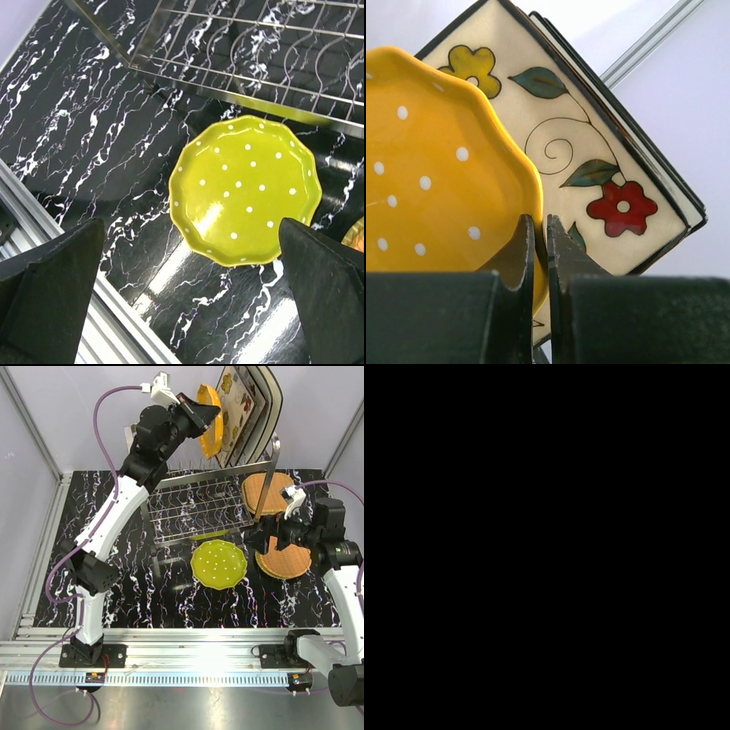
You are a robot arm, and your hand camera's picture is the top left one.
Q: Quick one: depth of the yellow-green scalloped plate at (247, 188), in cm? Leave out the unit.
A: 40.0
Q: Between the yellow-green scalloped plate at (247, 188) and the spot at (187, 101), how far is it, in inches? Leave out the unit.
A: 6.9
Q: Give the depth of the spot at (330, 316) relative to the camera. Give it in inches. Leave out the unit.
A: 3.6
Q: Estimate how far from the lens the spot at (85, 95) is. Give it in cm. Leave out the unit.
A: 57.7
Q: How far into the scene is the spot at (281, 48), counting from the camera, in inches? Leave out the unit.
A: 17.3
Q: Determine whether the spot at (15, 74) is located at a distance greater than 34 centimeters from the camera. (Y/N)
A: Y
